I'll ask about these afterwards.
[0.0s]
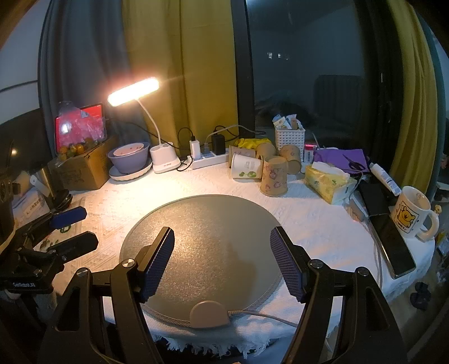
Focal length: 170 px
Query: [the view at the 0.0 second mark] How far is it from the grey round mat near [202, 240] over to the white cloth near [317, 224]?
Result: 232 millimetres
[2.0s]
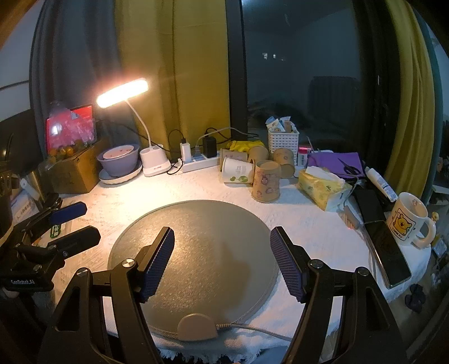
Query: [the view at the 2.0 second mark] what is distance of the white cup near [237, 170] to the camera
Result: 452 millimetres
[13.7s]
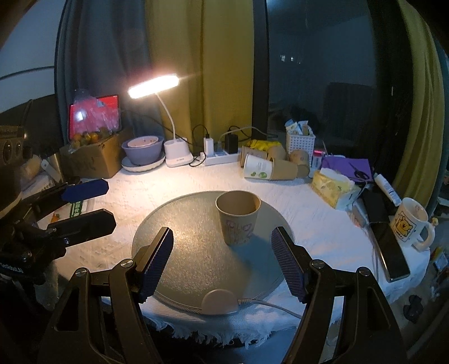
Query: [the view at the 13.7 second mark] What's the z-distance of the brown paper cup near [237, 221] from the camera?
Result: 254 millimetres
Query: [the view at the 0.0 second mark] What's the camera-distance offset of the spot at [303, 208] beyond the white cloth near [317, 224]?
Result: 50 millimetres
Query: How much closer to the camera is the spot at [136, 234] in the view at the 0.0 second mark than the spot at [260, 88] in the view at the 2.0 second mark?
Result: 268 millimetres
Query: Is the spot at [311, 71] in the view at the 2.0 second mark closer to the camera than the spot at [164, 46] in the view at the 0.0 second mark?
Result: No
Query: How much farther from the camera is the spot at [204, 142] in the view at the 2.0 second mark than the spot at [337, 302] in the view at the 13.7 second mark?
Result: 409 millimetres
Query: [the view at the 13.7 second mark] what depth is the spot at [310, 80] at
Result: 597 millimetres
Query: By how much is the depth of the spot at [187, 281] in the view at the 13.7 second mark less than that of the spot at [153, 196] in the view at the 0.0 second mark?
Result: 216 millimetres
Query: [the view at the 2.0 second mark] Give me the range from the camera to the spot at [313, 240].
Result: 282 millimetres
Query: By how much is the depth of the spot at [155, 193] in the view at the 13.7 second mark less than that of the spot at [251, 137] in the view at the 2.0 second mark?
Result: 192 millimetres
